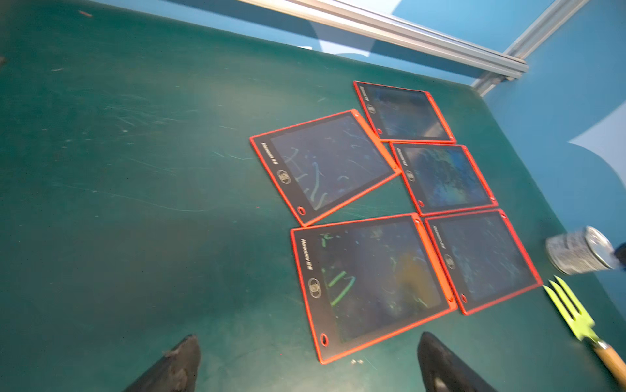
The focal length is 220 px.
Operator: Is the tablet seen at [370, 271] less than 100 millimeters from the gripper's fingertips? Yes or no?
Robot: No
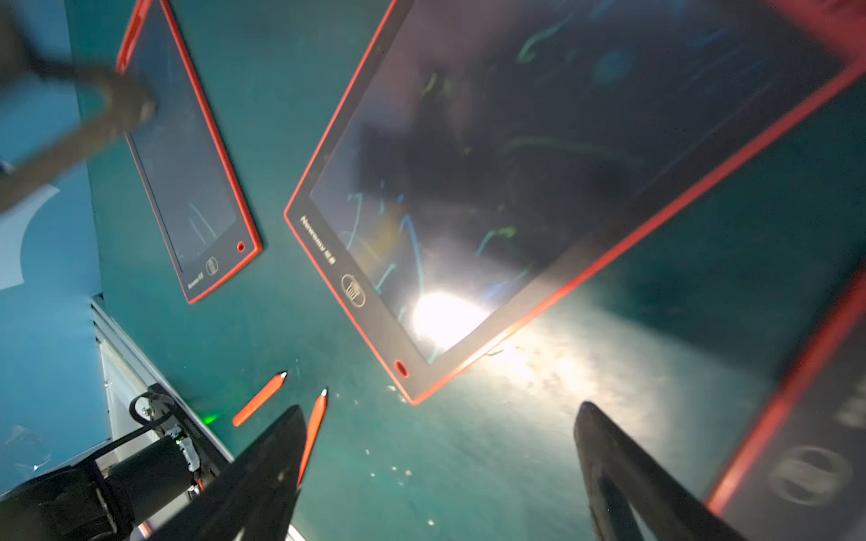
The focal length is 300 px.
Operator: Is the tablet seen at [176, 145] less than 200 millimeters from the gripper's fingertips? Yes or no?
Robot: No
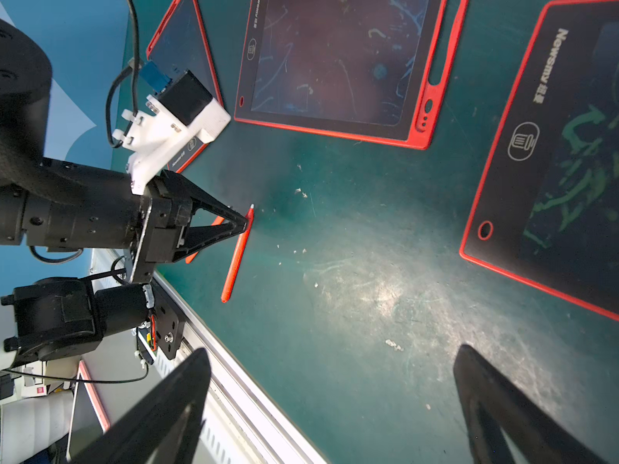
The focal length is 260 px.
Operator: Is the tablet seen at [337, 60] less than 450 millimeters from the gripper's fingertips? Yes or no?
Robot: Yes
